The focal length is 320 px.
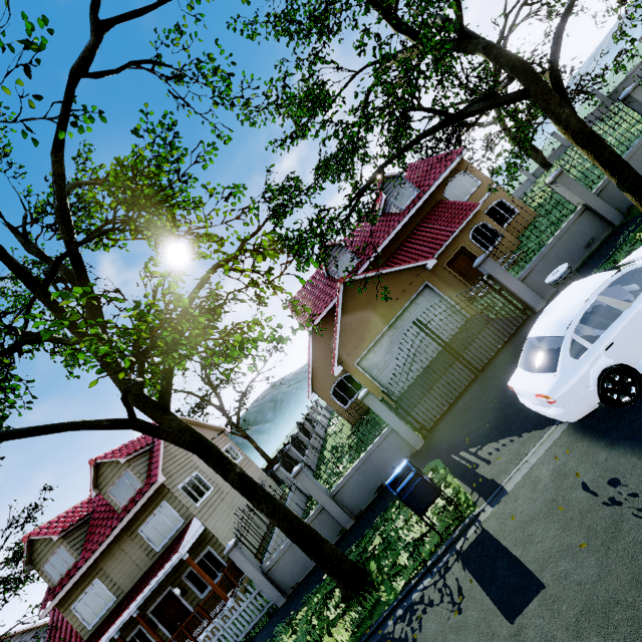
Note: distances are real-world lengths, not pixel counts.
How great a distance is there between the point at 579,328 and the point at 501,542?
4495mm

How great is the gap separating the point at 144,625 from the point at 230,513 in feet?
16.8

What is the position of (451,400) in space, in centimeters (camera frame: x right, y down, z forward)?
(428, 261, 1050)

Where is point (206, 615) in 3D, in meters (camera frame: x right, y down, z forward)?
(-4.72, 12.10, 13.20)

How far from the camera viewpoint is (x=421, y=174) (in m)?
22.8

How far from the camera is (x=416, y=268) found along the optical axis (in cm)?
1499

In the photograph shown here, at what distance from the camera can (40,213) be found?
9320mm

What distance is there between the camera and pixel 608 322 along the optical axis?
615 centimetres

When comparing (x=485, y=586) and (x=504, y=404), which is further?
(x=504, y=404)

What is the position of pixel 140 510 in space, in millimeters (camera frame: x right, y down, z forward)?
(-8730, 9167, 15562)

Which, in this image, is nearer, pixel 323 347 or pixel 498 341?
pixel 498 341

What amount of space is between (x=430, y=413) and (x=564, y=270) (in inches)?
239

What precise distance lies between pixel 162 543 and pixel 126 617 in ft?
8.79

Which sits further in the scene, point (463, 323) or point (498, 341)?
point (463, 323)

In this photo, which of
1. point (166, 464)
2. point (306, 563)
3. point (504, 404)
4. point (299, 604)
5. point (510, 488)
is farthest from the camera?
point (166, 464)

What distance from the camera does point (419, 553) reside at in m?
6.77

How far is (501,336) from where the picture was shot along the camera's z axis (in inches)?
443

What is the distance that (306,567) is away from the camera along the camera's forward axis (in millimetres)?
10445

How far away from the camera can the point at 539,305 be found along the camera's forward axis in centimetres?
1030

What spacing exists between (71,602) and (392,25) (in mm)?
27203

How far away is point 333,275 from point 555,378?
17.1m

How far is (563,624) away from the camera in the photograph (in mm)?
3752

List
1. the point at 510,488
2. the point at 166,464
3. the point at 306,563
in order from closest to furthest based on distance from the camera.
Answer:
1. the point at 510,488
2. the point at 306,563
3. the point at 166,464
